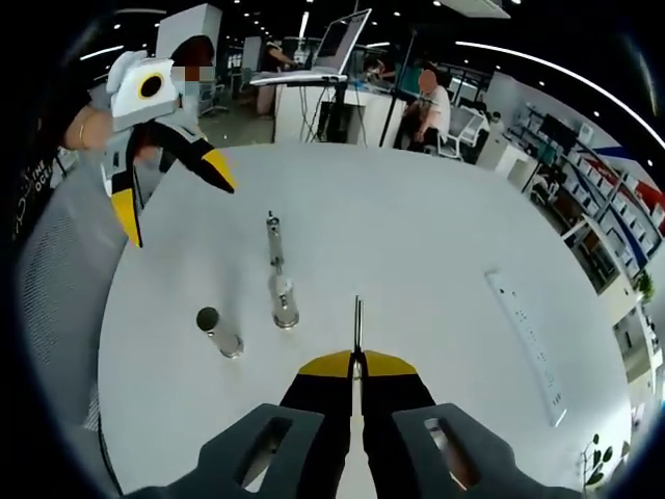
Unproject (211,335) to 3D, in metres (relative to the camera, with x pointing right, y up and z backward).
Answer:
(-0.098, -0.059, -0.130)

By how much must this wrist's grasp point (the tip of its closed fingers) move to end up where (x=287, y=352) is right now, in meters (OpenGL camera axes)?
(-0.060, -0.032, -0.062)

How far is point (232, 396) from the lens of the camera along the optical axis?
14.7 centimetres

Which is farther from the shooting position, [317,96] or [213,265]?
[317,96]

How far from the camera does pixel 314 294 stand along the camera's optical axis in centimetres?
23.5

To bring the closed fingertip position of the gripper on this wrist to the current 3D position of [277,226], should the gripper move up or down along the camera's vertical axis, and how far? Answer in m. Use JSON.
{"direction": "up", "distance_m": 0.089}

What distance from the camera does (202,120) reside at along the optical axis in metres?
2.81

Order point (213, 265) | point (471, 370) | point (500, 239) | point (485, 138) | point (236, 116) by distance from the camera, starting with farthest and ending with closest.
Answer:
point (236, 116), point (485, 138), point (500, 239), point (213, 265), point (471, 370)

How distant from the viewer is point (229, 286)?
22.0 centimetres

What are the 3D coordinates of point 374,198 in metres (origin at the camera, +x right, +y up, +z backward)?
(0.050, 0.099, -0.381)

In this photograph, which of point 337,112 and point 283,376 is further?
point 337,112

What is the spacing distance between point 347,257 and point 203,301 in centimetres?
18.3

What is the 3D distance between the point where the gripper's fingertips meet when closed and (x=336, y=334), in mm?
88

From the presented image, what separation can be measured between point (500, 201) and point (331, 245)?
0.56 m

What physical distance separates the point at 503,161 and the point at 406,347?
3.45 m

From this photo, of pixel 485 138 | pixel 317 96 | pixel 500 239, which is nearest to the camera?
pixel 500 239

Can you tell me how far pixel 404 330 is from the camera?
0.738ft

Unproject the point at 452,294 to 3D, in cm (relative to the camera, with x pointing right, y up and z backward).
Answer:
(14.2, -5.5, -26.8)

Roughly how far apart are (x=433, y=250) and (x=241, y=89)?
492.2 centimetres

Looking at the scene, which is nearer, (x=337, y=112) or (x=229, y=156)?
(x=229, y=156)

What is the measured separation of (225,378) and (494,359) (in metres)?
0.30

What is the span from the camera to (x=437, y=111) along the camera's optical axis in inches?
64.12

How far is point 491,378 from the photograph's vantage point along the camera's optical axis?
0.19 m

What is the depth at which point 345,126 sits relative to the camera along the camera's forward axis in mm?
2021

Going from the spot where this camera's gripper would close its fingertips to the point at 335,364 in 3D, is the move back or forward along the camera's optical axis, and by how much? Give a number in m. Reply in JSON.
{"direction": "back", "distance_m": 0.031}

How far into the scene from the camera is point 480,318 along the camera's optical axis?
0.815ft

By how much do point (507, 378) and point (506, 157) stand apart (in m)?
3.41
